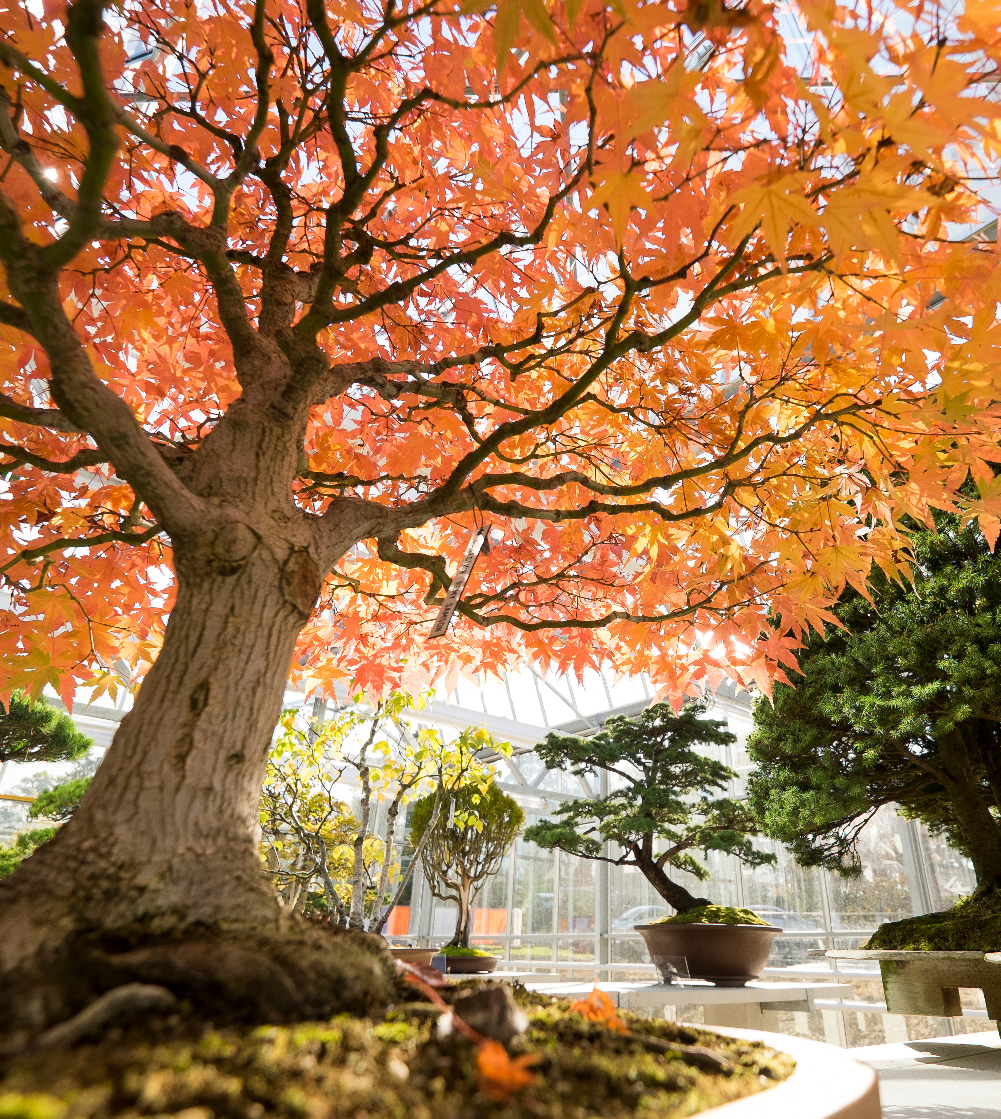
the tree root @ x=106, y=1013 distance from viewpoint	0.57 m
